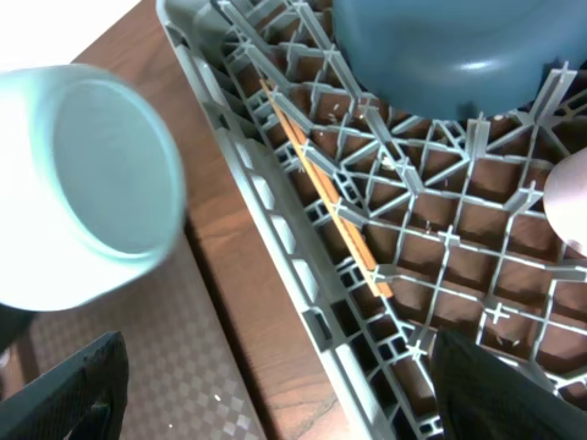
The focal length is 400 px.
The spot at pixel (283, 143) appears at a camera distance of 39.2 cm.
Seen from the camera, the spot at pixel (72, 238) lies at a depth of 15.0 cm.
Seen from the camera, the spot at pixel (486, 187) lies at a depth of 32.2 cm.
The spot at pixel (120, 234) is at a depth of 16.8 cm.
